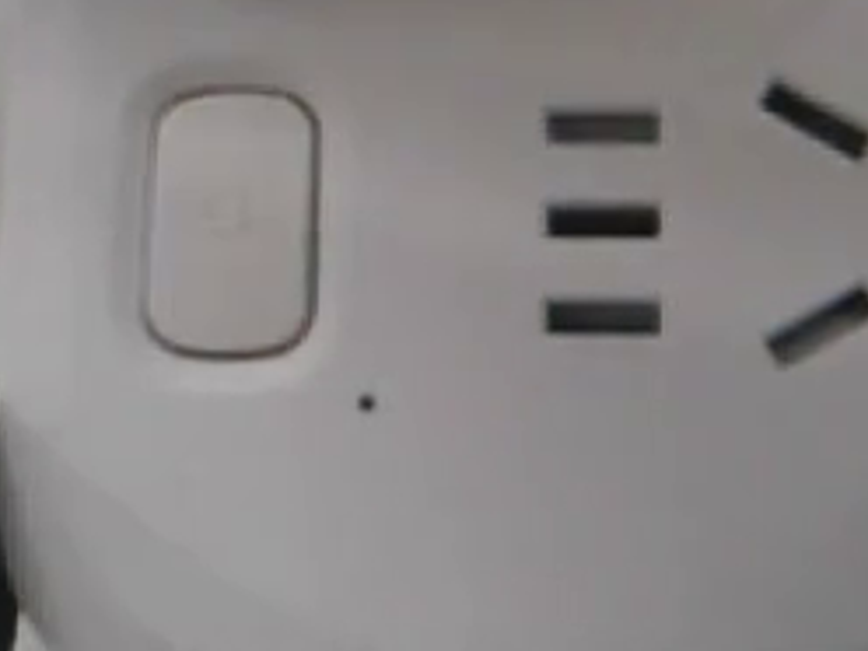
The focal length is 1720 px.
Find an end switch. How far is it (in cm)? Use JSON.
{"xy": [232, 222], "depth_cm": 11.2}
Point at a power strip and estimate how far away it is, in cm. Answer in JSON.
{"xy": [512, 547], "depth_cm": 10.7}
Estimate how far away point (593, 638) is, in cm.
10.6
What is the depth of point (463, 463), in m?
0.108
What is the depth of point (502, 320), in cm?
11.0
